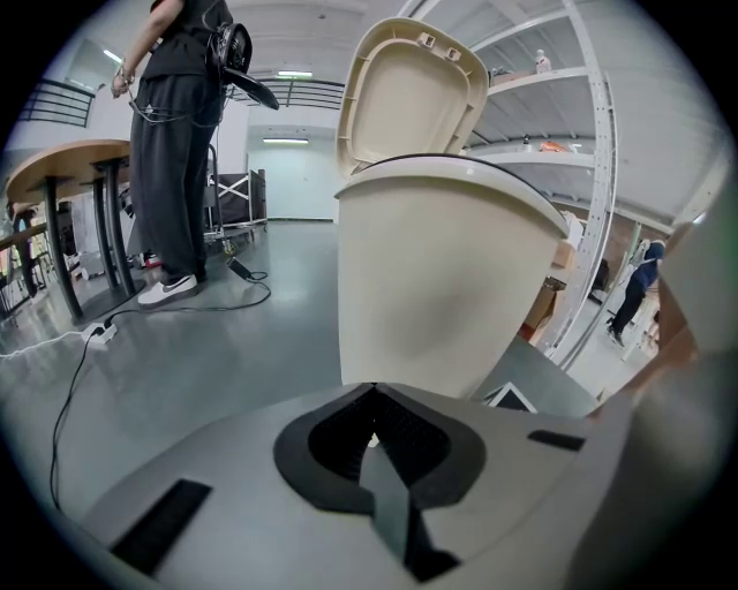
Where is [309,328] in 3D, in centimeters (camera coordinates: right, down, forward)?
(-19.9, 10.4, 53.6)

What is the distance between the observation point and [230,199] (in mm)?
1428

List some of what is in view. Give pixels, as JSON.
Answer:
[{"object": "lid", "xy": [409, 93]}, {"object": "table", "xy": [69, 163]}]

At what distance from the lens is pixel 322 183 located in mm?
4186

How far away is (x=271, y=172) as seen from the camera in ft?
11.823

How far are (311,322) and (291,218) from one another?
484.3 centimetres

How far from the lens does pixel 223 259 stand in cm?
103.4

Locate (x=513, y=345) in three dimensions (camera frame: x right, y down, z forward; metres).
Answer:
(0.518, 0.178, 0.523)

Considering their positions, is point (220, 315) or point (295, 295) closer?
point (220, 315)

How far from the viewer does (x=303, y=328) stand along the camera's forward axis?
20.98 inches

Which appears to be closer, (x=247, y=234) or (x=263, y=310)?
(x=263, y=310)

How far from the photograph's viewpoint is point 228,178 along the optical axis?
1.326 m

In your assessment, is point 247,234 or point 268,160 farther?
point 268,160

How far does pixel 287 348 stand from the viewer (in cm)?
44.7

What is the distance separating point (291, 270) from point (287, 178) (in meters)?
4.473

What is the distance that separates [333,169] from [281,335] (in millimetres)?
5133

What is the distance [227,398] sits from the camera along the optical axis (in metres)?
0.279

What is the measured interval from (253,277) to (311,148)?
4823mm
